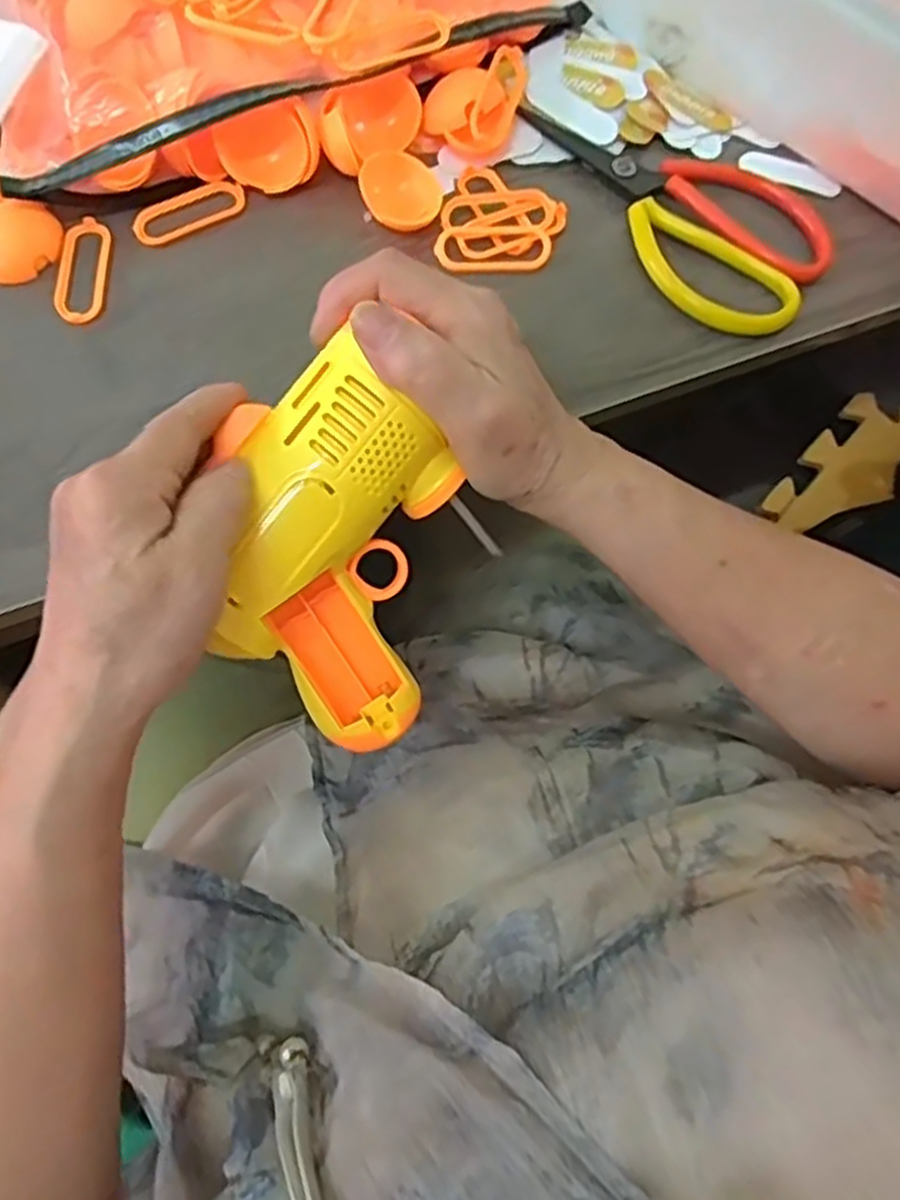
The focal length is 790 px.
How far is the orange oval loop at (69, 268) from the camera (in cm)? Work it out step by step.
Opposite edges: (91, 217), (75, 326)
True size ≈ 5.1 cm
Size in pixels = √((91 - 75)² + (326 - 217)²) = 110 px
Distance from the camera = focal length × true size / size in pixels = 790 × 5.1 / 110 = 36.6 cm
